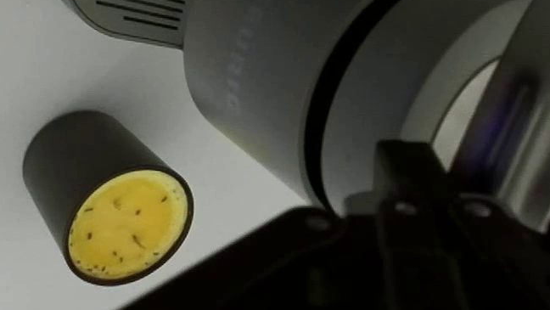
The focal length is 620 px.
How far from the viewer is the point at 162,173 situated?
1.378ft

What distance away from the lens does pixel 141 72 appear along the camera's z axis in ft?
1.610

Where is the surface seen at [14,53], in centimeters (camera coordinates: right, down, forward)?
(-17.8, -7.0, 42.9)

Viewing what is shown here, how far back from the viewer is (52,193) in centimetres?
42.5

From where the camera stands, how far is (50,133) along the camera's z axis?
458mm

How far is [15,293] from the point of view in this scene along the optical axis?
0.518 meters

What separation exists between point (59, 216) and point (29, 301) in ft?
0.523

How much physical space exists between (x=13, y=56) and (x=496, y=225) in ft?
1.274

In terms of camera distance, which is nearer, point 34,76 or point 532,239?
point 532,239

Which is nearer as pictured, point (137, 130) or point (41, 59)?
point (41, 59)

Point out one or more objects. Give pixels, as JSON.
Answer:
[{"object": "lid", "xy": [387, 58]}]

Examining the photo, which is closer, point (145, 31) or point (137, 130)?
point (145, 31)

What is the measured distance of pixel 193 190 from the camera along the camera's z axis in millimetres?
575

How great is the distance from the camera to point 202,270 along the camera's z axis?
0.108 metres

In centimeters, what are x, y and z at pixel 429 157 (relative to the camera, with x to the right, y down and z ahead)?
(3.9, 0.1, 15.6)

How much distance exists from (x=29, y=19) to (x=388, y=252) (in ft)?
1.259

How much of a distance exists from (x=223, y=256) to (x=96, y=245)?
13.03 inches

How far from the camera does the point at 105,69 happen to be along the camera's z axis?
1.550 ft
